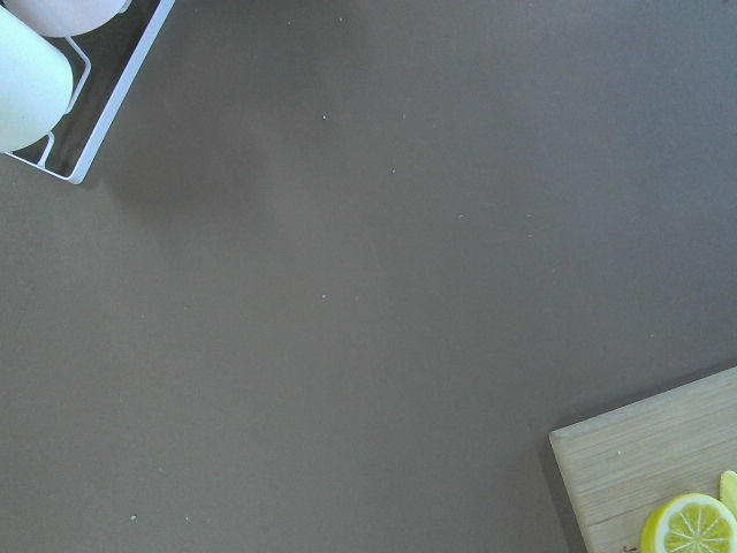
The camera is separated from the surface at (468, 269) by 39.9 cm.
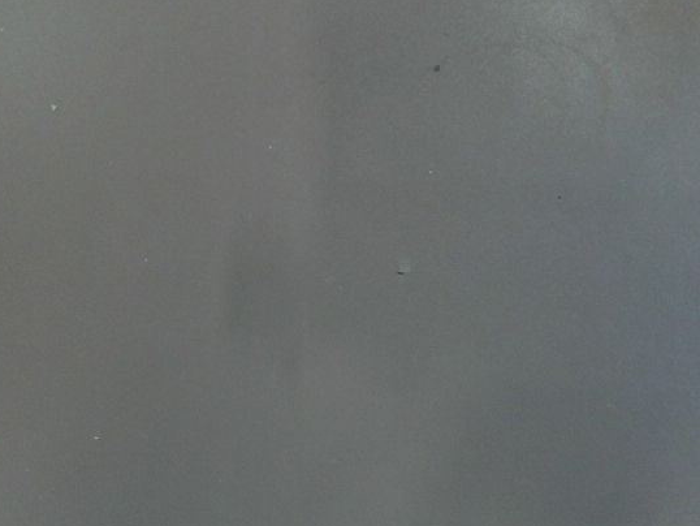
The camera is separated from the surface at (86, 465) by 28.7 cm.
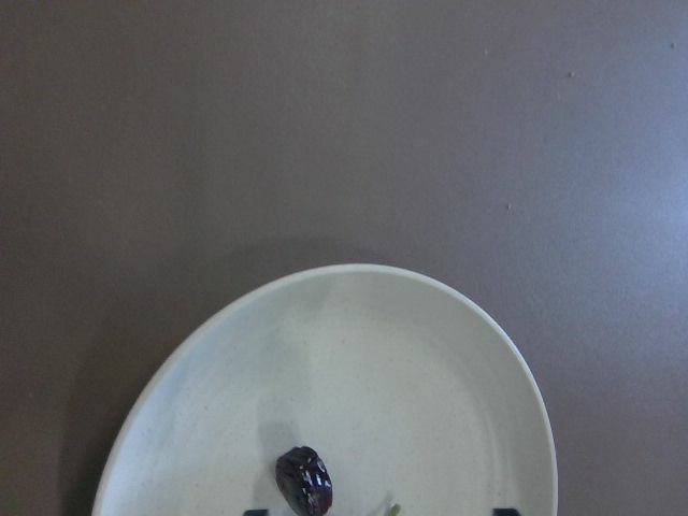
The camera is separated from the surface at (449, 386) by 24.9 cm.
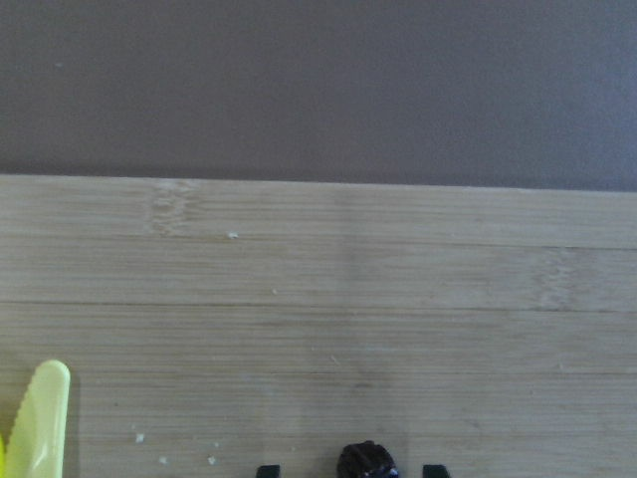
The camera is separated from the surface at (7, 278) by 15.1 cm.
